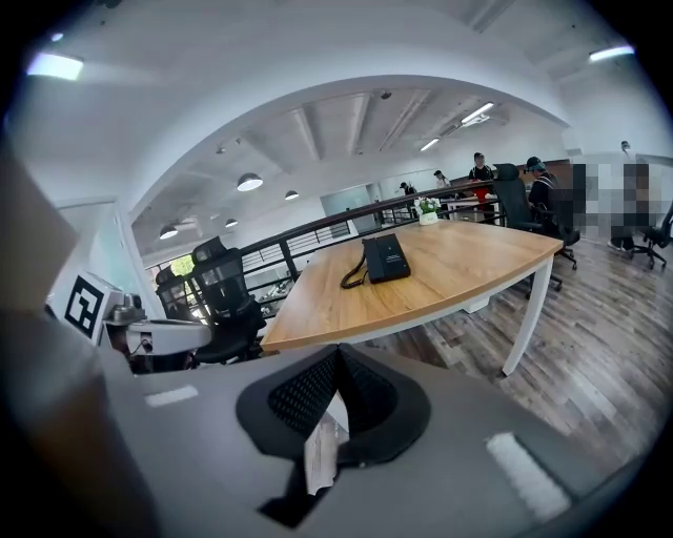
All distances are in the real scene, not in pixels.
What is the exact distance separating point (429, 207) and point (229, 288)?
166.3 centimetres

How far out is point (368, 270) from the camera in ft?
1.58

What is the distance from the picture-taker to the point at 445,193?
1154mm

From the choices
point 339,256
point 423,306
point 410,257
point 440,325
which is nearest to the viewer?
point 423,306

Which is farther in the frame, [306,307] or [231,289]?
[231,289]

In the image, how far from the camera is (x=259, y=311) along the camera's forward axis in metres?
1.16

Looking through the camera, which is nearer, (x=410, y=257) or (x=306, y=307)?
(x=306, y=307)

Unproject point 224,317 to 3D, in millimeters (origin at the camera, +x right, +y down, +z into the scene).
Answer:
(-1002, 451, 1194)

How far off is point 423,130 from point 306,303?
661.7cm

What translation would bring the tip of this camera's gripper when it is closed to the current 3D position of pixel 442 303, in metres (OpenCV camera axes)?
(0.239, 0.027, 0.204)

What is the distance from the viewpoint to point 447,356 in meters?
0.84

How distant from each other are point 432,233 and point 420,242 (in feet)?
0.49

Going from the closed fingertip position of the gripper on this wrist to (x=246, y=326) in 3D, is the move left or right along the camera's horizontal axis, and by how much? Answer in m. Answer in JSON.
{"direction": "left", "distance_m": 0.663}

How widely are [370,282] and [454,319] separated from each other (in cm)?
113.5

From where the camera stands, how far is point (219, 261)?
3.828ft

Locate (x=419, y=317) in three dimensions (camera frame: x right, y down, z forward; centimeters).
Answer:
(18.3, 11.5, 32.5)

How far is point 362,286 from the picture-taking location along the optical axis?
18.83 inches

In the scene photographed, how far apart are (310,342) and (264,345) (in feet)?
0.39

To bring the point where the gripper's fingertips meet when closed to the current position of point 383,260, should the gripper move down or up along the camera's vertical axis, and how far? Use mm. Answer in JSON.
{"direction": "up", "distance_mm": 75}

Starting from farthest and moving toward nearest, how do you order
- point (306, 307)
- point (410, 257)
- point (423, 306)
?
point (410, 257) > point (306, 307) > point (423, 306)

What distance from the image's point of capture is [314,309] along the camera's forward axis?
0.44 metres

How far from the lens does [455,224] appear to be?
82.1 centimetres

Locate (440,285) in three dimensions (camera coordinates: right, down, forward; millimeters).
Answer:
(257, 46, 357)

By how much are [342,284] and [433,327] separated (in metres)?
1.05

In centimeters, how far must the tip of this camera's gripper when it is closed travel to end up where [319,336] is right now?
25.6

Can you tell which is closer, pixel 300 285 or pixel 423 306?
pixel 423 306

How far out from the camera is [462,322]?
1.04 metres
